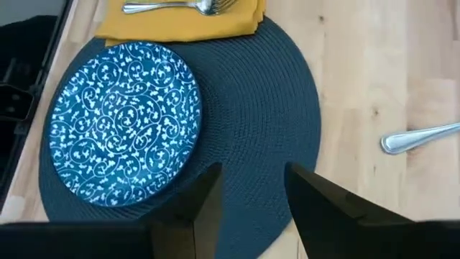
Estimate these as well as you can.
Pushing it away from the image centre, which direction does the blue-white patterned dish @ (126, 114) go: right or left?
left
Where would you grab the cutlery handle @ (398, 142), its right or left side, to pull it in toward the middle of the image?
left
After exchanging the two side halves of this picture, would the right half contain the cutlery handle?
no
